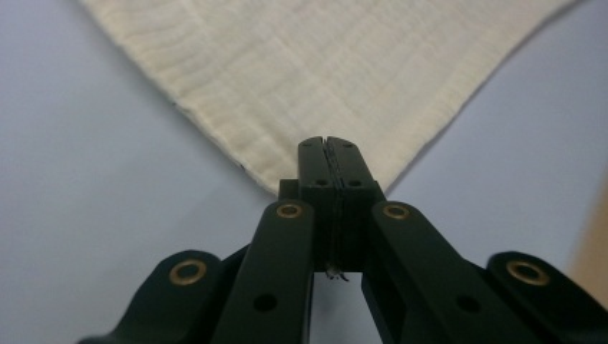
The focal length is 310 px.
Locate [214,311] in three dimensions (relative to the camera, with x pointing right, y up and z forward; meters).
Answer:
(-0.017, -0.026, 0.057)

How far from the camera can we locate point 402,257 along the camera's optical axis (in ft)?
0.21

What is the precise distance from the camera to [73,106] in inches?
5.32

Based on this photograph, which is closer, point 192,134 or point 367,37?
point 192,134

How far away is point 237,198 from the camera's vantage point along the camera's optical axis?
132mm

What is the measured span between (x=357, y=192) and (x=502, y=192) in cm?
10.9

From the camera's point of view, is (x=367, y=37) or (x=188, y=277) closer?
(x=188, y=277)

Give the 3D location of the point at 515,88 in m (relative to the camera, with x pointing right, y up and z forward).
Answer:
(0.124, 0.049, 0.181)

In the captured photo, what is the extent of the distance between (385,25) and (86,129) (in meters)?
0.17

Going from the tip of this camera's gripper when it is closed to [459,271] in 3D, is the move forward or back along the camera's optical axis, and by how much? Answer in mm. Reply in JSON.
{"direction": "back", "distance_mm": 48}

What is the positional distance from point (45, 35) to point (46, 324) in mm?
128

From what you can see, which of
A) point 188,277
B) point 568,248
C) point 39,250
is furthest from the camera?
point 568,248

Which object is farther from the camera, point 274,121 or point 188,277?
point 274,121

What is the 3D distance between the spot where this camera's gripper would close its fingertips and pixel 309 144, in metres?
0.008

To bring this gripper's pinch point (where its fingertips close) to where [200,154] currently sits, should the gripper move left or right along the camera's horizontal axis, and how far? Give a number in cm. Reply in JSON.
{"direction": "left", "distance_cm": 5.0}

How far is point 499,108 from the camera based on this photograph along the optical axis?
0.17 meters

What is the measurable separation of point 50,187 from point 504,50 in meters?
0.25

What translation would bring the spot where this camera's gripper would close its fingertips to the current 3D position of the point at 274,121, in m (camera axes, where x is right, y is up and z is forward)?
(-0.019, 0.020, 0.040)

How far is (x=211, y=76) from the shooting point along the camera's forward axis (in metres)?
0.15

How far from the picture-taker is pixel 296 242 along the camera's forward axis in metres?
0.07

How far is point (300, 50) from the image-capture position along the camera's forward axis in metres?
0.17

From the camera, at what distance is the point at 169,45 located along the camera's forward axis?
15.0 cm

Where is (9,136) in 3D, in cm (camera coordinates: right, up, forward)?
(-12.0, 1.4, 12.6)

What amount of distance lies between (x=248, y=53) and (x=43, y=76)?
92 mm

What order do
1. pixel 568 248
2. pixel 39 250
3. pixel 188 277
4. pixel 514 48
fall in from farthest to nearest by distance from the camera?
pixel 514 48 → pixel 568 248 → pixel 39 250 → pixel 188 277

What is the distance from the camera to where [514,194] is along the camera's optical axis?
0.15 m

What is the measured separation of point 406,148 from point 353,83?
4.4 centimetres
